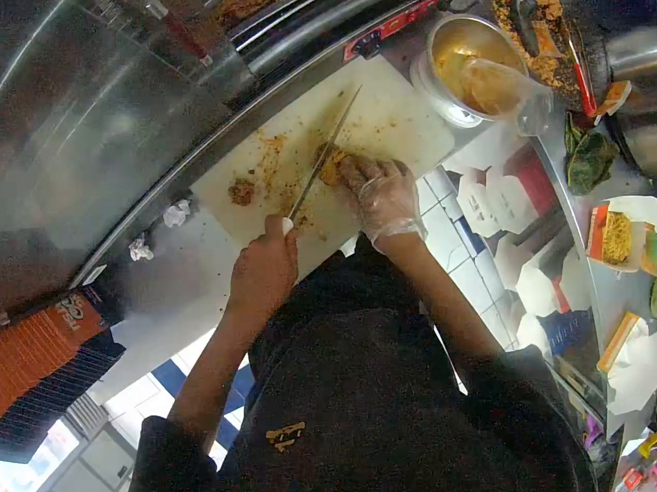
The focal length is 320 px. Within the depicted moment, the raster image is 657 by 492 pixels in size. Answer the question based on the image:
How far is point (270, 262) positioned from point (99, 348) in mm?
347

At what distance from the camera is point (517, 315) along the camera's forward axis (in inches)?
51.95

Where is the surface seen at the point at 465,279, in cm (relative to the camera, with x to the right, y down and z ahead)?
(68.7, 15.8, 148.1)

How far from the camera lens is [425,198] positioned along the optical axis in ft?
4.48

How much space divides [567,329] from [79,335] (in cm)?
162.5

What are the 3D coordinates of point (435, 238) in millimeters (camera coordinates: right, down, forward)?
(496, -37, 1430)

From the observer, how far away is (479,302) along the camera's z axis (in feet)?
4.90

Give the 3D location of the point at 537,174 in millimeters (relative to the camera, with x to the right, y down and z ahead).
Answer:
(799, -270, 998)

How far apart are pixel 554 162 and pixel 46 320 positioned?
0.96 m

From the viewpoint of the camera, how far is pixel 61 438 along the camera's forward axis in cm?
112.2

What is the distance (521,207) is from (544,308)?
1.340 ft

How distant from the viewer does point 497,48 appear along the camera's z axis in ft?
1.26

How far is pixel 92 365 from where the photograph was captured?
37.5cm

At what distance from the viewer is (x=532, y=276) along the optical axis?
3.401 ft

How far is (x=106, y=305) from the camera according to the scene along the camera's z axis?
504mm

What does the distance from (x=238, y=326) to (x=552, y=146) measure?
2.124 ft

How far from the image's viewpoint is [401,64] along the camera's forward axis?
0.48 m
